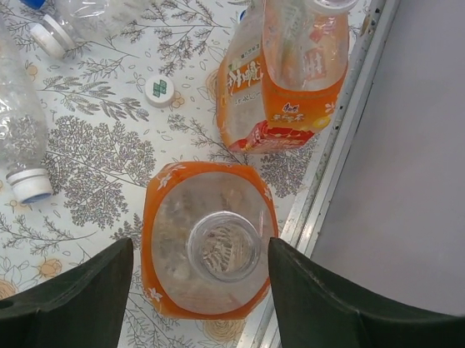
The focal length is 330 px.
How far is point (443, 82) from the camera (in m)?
0.266
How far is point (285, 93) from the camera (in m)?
0.191
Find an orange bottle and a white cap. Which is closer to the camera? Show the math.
Orange bottle: pixel (212, 224), depth ≈ 15.7 cm
White cap: pixel (30, 183), depth ≈ 26.9 cm
Depths: 15.7 < 26.9
Closer to the camera: orange bottle
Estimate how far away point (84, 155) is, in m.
0.318
